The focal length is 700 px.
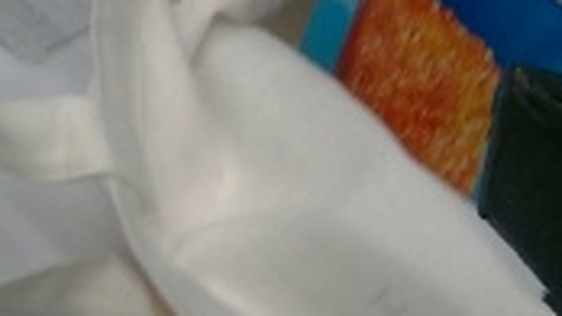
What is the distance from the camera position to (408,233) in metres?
0.188

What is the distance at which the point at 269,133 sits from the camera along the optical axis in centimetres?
22.8

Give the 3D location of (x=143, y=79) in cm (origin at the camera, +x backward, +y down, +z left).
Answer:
(-22.5, -2.6, 4.5)

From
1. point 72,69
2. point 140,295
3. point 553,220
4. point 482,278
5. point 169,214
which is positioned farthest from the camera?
point 72,69

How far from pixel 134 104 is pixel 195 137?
0.027 metres

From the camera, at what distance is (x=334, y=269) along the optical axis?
188 mm

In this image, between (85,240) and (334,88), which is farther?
(85,240)

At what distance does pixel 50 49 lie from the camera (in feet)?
1.056

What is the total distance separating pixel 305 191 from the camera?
20.5 centimetres

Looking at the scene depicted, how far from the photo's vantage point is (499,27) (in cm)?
20.4

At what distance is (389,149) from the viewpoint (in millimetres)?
201

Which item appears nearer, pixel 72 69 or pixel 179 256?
pixel 179 256

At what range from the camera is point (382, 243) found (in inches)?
7.39

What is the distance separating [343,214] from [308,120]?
0.038m

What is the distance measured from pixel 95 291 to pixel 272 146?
3.09 inches

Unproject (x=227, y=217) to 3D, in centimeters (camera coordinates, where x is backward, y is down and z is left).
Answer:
(-21.5, 1.8, 1.7)

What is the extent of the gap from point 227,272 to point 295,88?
0.067 meters

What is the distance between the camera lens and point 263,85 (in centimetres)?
23.9

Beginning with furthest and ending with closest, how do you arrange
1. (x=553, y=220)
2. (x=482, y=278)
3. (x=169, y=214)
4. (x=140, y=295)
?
(x=140, y=295) > (x=169, y=214) > (x=482, y=278) > (x=553, y=220)

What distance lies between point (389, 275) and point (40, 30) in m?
0.201

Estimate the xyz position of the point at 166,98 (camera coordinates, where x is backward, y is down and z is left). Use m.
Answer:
(-0.230, -0.020, 0.038)

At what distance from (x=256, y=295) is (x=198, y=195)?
46 mm

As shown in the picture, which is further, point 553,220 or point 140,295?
point 140,295
